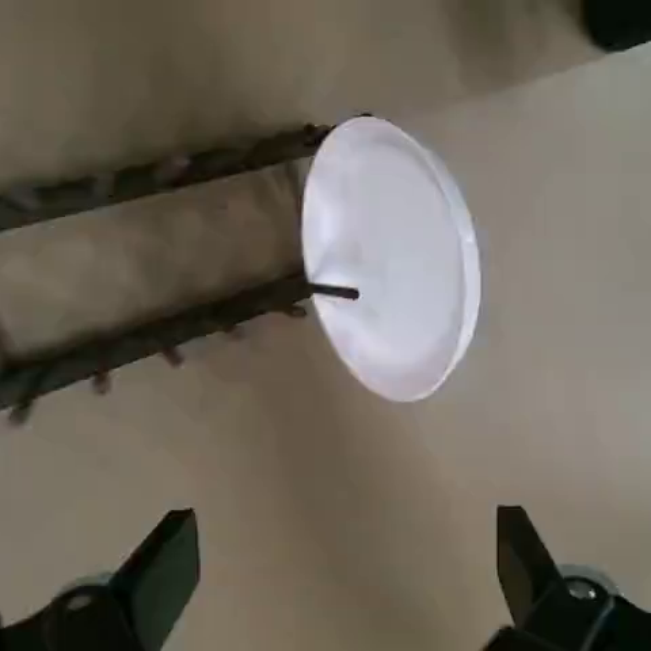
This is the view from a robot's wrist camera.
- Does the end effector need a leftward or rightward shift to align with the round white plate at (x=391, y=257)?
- right
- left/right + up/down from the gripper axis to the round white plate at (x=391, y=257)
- right 1.4 cm, then up 7.8 cm
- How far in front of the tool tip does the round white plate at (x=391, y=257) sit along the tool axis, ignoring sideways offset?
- 19.7 cm
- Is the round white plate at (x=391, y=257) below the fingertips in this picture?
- no
